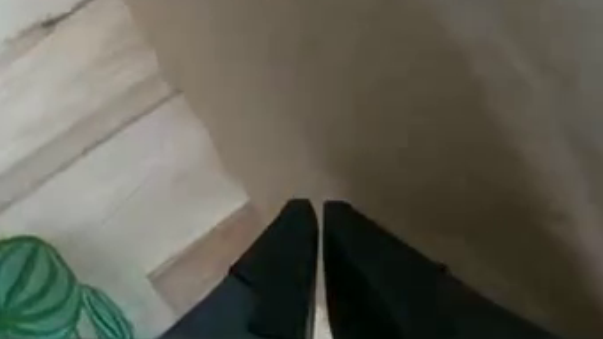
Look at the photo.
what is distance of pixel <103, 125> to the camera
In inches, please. The camera is 11.8 in from pixel <103, 125>.
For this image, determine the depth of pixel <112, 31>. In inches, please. Its depth is about 11.8 in.
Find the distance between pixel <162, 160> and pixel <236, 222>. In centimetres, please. About 5.3 cm.
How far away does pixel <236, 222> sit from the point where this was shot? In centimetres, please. The depth is 31.6 cm.
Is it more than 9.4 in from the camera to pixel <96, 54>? Yes
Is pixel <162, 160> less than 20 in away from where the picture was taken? Yes
